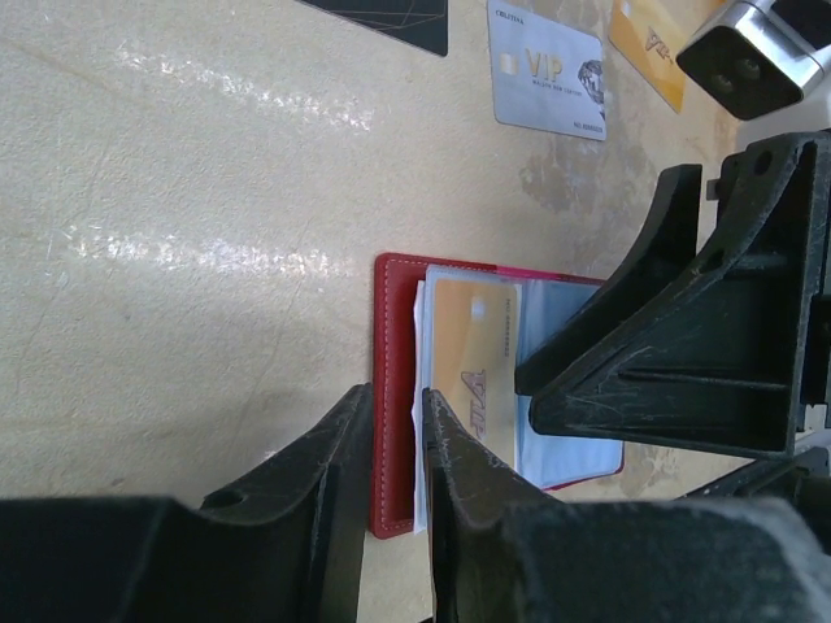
Asked to hand over the right-hand one of the two as seen in the picture, which would you give, the gold card at (474, 312) or the tan-gold credit card at (644, 31)?
(1) the tan-gold credit card
(2) the gold card
1
Scanning the image from left to right, is the tan-gold credit card at (644, 31) passed before the black card at (417, 22)?
(1) yes
(2) no
2
Suppose the tan-gold credit card at (644, 31) were placed in the black card at (417, 22)'s spot. Would it appear smaller in the camera image than it does now?
(1) yes
(2) no
2
A robot ignoring depth compares the image sizes of the tan-gold credit card at (644, 31) and the black card at (417, 22). Would it underestimate or overestimate the true size of the black card at (417, 22) relative to the tan-gold credit card at (644, 31)?
(1) underestimate
(2) overestimate
2
